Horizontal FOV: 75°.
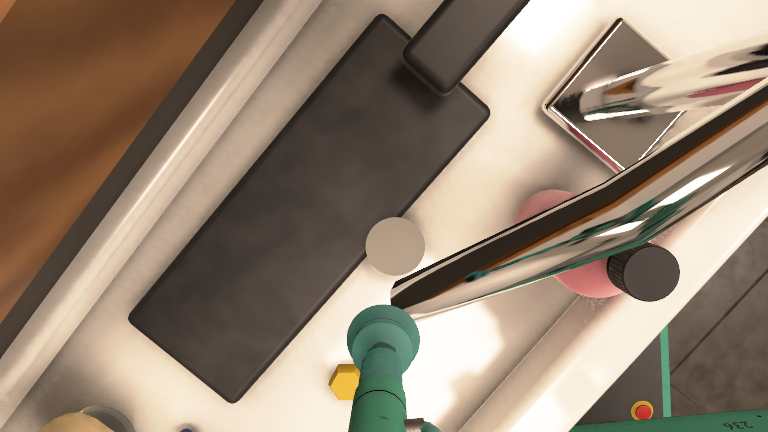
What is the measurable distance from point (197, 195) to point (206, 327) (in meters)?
0.120

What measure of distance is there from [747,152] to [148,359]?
1.609ft

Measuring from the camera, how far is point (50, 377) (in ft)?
1.581

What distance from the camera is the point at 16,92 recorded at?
0.071 meters

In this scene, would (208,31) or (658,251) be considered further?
(658,251)

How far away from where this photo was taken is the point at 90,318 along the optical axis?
0.474 metres

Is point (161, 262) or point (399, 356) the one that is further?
point (161, 262)

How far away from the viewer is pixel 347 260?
44.4cm

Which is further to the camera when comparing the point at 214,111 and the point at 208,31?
the point at 214,111

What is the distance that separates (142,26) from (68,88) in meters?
0.016

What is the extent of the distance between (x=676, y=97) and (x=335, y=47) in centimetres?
26.8

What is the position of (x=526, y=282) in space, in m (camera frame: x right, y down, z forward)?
(0.065, 0.030, 0.227)

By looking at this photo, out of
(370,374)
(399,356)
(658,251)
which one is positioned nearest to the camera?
(370,374)

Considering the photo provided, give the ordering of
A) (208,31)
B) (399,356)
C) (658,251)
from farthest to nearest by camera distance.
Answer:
(658,251)
(399,356)
(208,31)

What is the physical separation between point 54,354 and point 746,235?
23.80 inches

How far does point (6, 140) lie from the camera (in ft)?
0.250

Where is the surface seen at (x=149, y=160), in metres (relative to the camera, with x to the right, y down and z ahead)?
(-0.184, -0.044, 0.393)

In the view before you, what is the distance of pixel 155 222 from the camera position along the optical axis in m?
0.453

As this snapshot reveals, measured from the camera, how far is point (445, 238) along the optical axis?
1.502ft

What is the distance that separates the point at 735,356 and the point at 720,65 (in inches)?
54.36

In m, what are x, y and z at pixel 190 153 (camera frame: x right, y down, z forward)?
(-0.157, -0.051, 0.405)

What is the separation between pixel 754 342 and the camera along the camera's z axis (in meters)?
1.328

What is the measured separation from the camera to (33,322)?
16.22 inches
